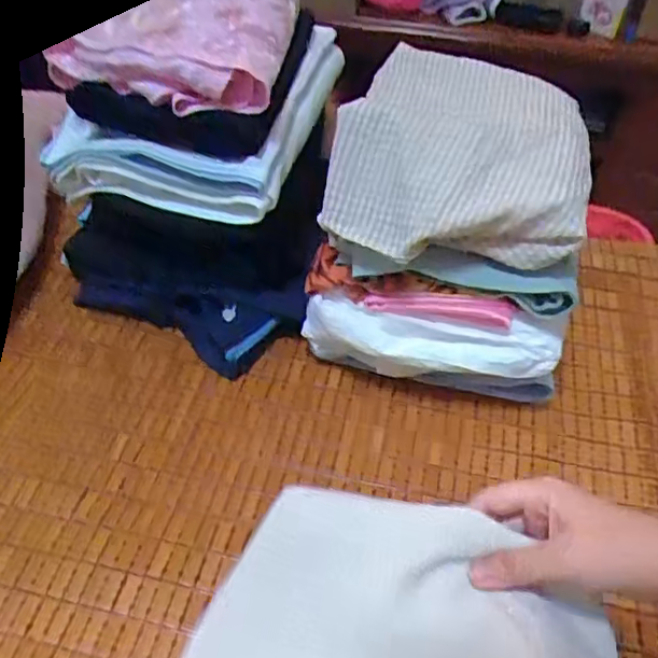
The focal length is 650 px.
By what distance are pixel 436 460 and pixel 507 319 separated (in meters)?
0.143

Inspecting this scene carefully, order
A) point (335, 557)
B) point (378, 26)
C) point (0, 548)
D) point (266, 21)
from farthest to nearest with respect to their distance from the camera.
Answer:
point (378, 26) → point (266, 21) → point (0, 548) → point (335, 557)

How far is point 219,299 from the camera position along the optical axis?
2.194 feet

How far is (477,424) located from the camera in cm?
61.9

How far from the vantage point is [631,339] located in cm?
71.6

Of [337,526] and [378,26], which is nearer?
[337,526]

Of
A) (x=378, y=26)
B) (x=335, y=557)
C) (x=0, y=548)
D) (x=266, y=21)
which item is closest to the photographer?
(x=335, y=557)

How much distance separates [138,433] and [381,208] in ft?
1.021

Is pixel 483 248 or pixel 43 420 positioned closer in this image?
pixel 483 248

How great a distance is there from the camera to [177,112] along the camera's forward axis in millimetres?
565

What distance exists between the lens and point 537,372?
58.5 cm

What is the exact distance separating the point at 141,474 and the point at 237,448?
0.089 m

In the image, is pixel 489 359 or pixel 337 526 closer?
pixel 337 526

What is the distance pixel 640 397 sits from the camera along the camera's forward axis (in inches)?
26.10

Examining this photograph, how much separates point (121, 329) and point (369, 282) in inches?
11.60

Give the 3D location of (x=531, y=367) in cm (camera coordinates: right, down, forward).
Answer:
(18.2, 3.5, 58.3)

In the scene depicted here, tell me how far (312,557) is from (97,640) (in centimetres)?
23.0

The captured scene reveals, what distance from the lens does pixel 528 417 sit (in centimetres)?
63.5

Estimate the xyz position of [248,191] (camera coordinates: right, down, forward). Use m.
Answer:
(-0.071, -0.122, 0.574)

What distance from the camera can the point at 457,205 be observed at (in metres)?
0.511

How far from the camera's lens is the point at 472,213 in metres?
0.510

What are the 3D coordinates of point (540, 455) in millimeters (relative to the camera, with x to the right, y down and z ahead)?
(196, 117, 603)

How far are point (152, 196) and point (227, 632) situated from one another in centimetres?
40.1
